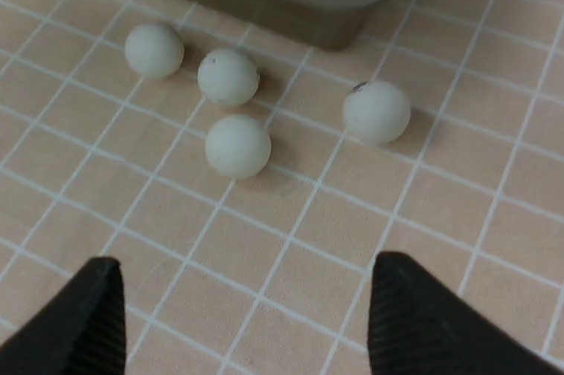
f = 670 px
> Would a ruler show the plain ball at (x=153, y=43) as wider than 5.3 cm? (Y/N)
N
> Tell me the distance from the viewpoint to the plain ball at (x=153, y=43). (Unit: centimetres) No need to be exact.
44 cm
